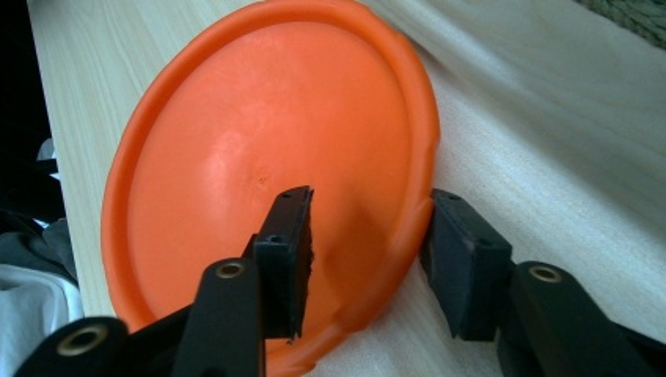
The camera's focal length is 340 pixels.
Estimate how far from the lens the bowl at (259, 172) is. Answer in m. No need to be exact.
Estimated at 0.14 m.

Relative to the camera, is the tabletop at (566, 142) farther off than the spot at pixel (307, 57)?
No.

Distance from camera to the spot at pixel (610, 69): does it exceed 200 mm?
No.

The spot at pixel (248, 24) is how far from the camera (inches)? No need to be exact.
Somewhere near 6 in.

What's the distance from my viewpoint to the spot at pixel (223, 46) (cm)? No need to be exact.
16 cm from the camera.

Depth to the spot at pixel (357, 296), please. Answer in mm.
That's 97 mm.

